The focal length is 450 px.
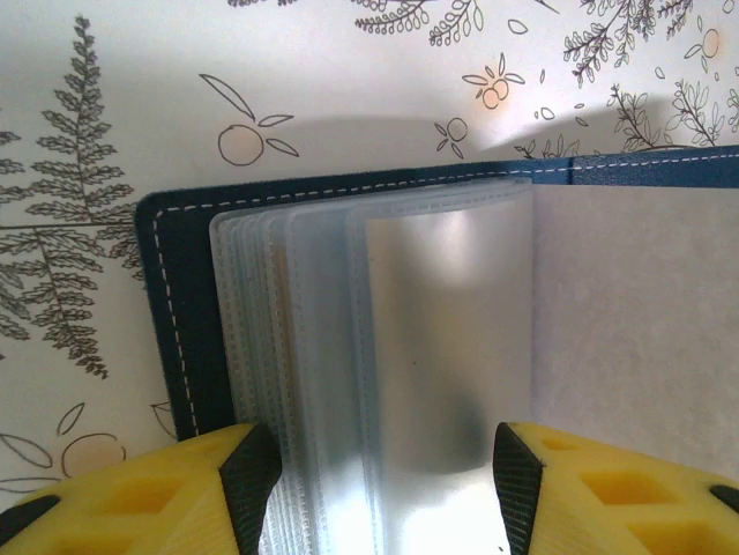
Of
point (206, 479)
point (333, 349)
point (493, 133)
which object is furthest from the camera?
point (493, 133)

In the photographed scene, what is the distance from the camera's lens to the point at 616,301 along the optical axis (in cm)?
10.1

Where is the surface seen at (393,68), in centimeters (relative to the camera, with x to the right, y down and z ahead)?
(0.4, -4.6, 9.8)

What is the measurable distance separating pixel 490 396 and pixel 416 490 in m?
0.03

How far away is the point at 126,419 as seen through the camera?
0.09m

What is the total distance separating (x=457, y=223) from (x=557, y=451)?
0.144 feet

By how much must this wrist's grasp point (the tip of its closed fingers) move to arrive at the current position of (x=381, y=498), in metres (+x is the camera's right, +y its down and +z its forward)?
(0.000, 0.014, 0.004)

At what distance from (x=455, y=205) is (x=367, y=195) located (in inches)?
0.72

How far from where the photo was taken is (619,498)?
0.07 m

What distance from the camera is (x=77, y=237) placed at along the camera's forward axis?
78mm

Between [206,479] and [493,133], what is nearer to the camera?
[206,479]

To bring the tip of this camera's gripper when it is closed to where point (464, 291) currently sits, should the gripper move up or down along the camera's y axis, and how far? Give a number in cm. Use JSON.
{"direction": "up", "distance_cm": 3.2}

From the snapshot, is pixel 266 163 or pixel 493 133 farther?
pixel 493 133

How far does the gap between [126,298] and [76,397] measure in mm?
20

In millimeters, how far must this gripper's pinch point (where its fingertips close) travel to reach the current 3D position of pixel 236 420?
31

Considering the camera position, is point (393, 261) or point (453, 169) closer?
point (393, 261)

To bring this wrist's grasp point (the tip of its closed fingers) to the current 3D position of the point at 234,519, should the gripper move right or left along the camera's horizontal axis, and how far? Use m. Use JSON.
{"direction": "left", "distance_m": 0.025}

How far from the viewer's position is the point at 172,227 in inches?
3.28

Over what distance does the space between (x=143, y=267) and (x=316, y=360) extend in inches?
1.44

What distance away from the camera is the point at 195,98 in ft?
0.27

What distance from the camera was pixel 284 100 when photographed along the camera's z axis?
0.09 m

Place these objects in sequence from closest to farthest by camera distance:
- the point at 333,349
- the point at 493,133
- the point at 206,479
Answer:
the point at 206,479
the point at 333,349
the point at 493,133

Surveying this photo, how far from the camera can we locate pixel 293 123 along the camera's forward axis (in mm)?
91

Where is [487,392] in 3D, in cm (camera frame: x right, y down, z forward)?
(2.5, 2.5, 9.9)

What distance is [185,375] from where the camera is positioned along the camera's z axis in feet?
0.29

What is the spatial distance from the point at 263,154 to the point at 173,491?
0.06 metres

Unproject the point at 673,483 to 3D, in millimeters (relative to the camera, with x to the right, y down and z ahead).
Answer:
(43, 30, 64)
